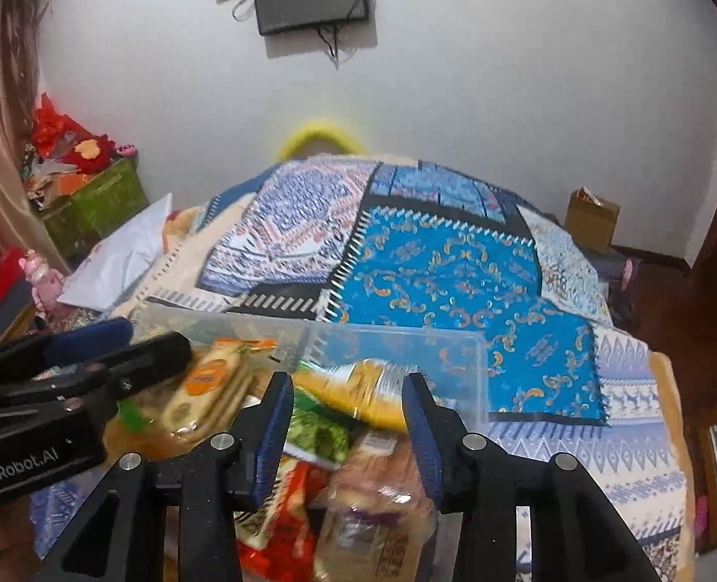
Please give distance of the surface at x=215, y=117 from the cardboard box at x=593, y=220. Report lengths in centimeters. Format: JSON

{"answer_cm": 154.1}

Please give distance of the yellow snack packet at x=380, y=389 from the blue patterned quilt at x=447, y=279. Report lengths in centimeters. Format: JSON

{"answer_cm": 18.5}

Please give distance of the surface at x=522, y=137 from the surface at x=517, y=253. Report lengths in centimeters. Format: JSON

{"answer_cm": 98.6}

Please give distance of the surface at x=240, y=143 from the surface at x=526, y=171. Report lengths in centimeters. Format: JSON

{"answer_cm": 120.5}

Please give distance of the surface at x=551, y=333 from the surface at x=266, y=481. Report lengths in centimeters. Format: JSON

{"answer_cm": 26.5}

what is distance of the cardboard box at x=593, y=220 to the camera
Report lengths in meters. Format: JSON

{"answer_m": 0.884}

